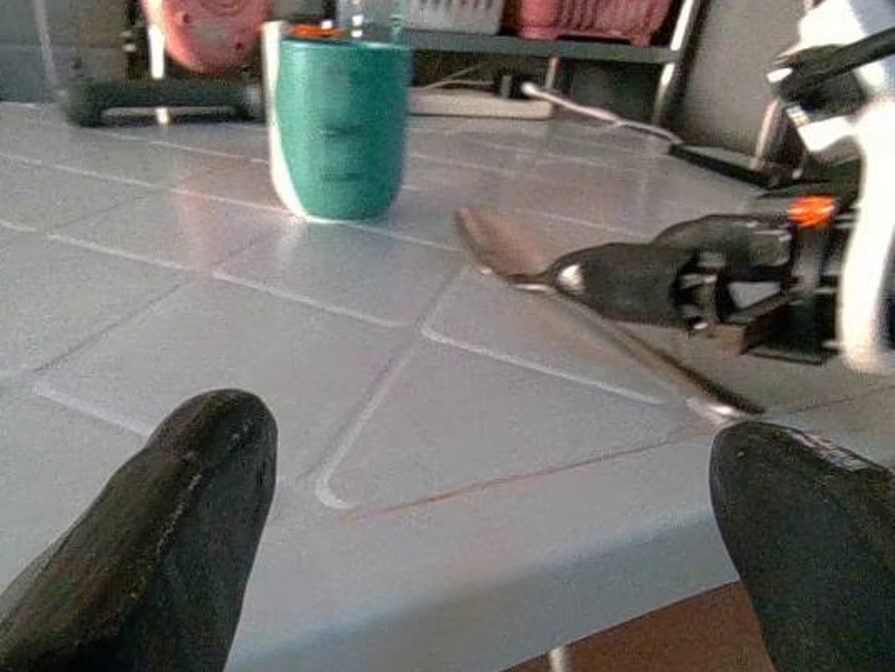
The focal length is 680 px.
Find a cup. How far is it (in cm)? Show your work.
Position in the image: (335, 90)
Endpoints: (269, 120), (404, 120)
Size in the image = 404 - 269 = 135 px
True size: about 7.5 cm
Distance = focal length * true size / size in the image = 680 * 7.5 / 135 = 37.8 cm
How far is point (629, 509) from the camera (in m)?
0.19
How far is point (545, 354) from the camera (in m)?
0.27
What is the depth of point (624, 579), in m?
0.19
